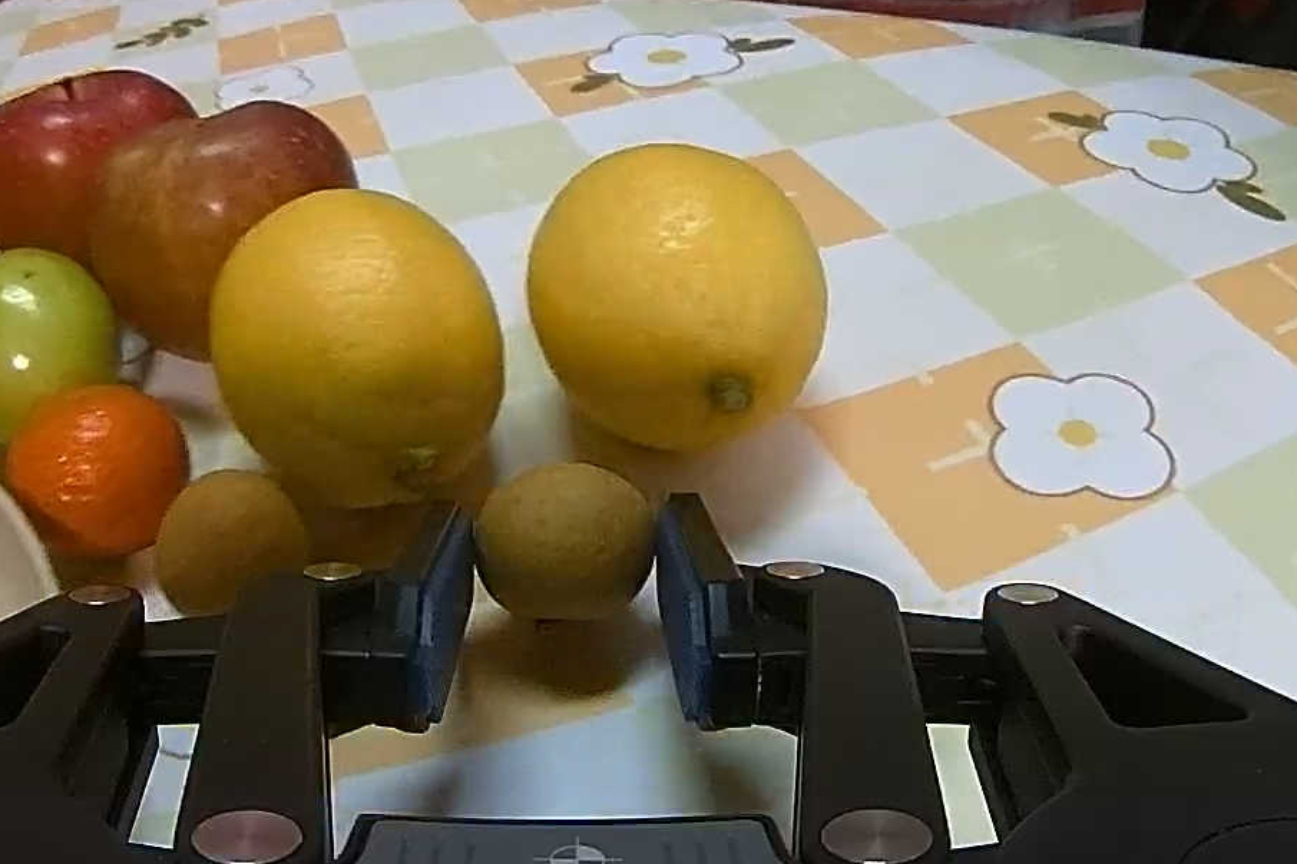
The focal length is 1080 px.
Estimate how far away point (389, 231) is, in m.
0.191
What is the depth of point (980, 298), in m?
0.241
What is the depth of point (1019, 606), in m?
0.087
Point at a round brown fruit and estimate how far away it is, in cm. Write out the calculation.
Location: (565, 542)
Edge pixels: (568, 463), (568, 621)
Apparent size = 621 − 463 = 158 px
Actual size ≈ 2.1 cm
Distance from the camera = focal length × actual size ÷ apparent size = 1080 × 2.1 ÷ 158 = 14.4 cm
